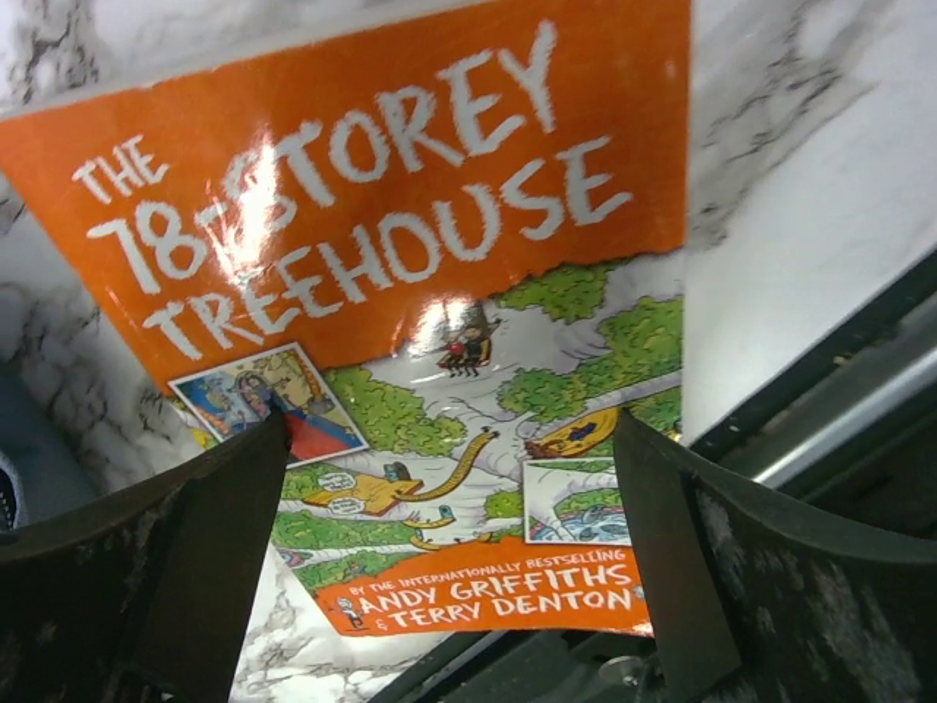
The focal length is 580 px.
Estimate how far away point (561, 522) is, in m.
0.174
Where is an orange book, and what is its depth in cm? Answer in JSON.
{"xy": [391, 223], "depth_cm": 11.7}
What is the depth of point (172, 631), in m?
0.091
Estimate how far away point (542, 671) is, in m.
0.297
